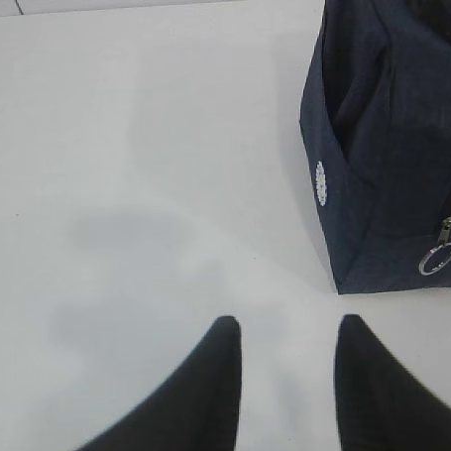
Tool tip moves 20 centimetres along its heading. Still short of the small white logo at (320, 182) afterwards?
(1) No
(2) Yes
2
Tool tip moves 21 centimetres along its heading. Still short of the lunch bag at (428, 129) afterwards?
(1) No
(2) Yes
1
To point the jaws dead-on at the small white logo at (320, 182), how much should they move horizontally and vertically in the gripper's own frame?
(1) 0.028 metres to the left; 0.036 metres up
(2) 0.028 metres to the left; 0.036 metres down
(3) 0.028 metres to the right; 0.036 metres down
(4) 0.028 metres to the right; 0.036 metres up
3
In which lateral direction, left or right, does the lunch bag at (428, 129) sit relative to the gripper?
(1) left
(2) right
2
